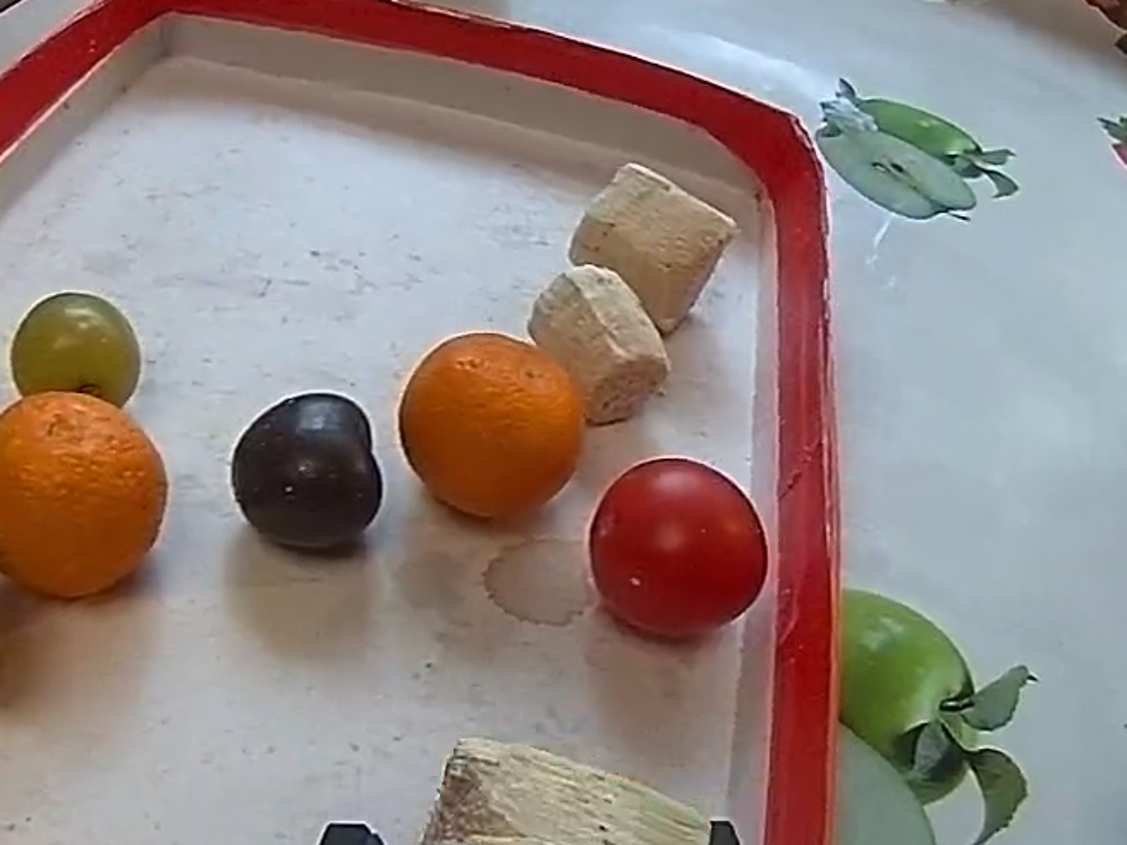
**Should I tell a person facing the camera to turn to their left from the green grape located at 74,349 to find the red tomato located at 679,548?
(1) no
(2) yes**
2

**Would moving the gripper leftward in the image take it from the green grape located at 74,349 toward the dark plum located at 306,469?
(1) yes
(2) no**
2

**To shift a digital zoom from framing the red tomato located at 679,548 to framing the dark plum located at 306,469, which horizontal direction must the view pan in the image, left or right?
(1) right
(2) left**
2

